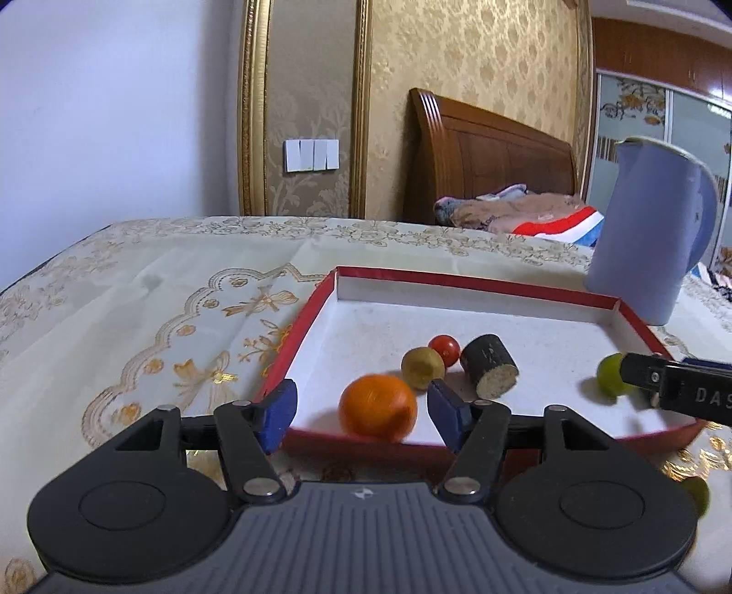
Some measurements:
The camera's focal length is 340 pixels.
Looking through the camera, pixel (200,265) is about 409 millimeters away.
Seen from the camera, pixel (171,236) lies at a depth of 514 millimeters.
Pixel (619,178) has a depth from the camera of 338 millimeters.
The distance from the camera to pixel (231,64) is 684 millimeters.
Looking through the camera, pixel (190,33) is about 596 millimeters away.
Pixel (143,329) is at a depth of 277 millimeters.
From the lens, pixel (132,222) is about 609 millimeters away.
